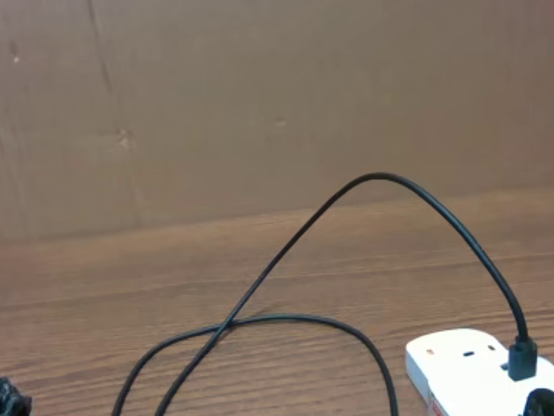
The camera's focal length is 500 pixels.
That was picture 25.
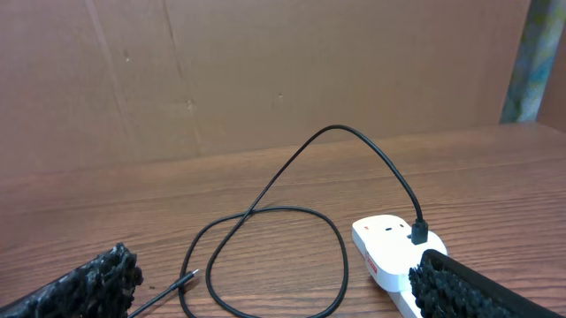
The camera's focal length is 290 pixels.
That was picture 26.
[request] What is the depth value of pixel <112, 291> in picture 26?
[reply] 8.1 centimeters
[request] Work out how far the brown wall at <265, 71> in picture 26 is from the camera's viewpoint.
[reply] 57.6 centimeters
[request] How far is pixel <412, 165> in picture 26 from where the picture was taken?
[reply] 50.4 centimeters
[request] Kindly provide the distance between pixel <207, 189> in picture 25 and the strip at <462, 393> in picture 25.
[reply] 43.5 centimeters
